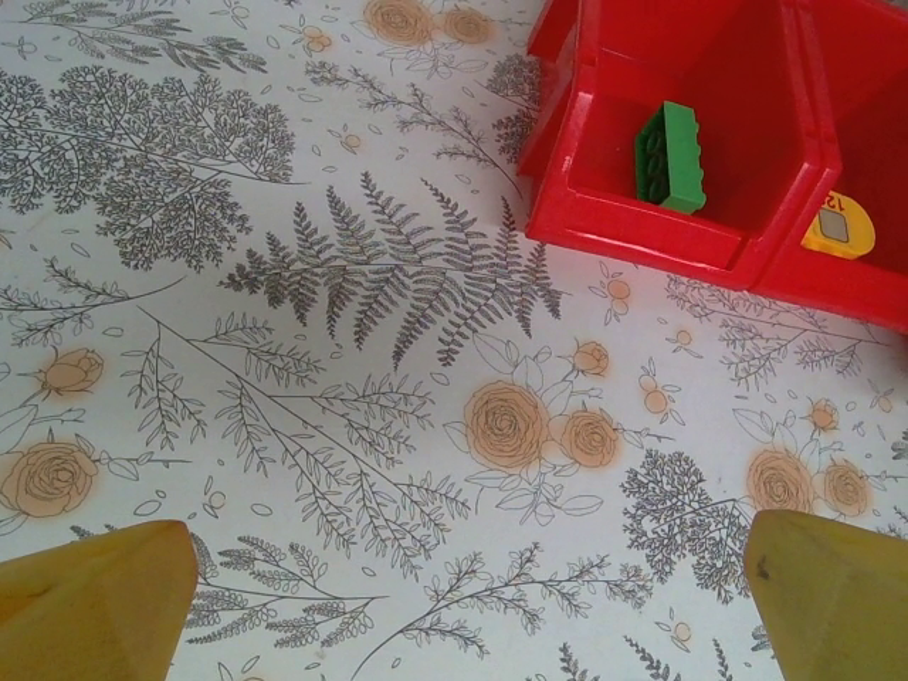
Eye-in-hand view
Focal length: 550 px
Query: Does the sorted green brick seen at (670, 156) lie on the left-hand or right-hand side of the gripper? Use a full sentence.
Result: Measured against the claw, the sorted green brick seen at (670, 156) lies right.
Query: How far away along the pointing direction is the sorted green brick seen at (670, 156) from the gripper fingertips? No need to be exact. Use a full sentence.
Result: Along the tool axis, the sorted green brick seen at (670, 156) sits beyond the tool tip by 9 in.
